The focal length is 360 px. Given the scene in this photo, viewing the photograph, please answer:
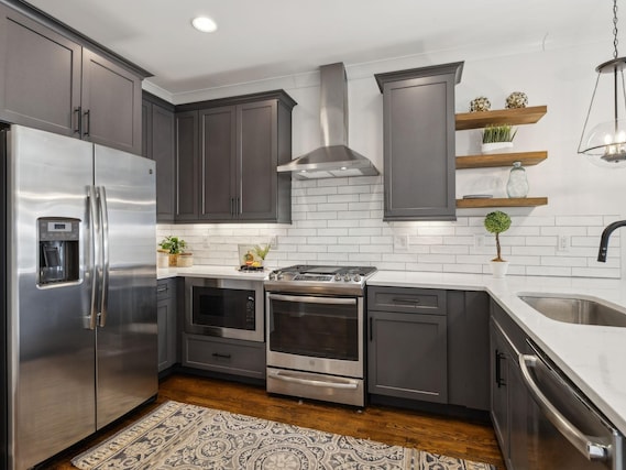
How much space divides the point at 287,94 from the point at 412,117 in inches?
50.4

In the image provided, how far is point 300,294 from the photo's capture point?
106 inches

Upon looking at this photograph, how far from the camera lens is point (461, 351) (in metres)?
2.39

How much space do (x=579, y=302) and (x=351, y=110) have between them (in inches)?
89.5

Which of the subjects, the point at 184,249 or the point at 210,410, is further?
the point at 184,249

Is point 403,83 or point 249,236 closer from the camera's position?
point 403,83

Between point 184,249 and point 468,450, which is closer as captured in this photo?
point 468,450

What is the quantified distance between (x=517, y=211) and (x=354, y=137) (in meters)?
1.49

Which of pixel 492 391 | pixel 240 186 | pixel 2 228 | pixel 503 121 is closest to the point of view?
pixel 2 228

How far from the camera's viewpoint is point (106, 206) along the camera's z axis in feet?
7.18

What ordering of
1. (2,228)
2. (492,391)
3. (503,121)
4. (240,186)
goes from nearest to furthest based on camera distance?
(2,228)
(492,391)
(503,121)
(240,186)

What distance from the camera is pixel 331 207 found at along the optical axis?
10.9 ft

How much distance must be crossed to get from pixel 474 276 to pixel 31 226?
2838 millimetres

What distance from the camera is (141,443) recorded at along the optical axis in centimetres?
217

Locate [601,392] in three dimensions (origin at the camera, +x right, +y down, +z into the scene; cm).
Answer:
(62, 34, 77)

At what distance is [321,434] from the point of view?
2265 mm

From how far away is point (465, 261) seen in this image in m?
2.93

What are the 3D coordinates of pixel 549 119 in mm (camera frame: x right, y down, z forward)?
(1809, -883, 2734)

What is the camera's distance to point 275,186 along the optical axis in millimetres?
3162

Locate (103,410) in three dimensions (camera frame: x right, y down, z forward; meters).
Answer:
(-1.29, 1.08, 2.24)

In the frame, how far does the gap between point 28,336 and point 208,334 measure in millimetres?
1415

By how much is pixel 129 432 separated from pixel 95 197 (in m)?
1.48

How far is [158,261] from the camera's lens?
350cm
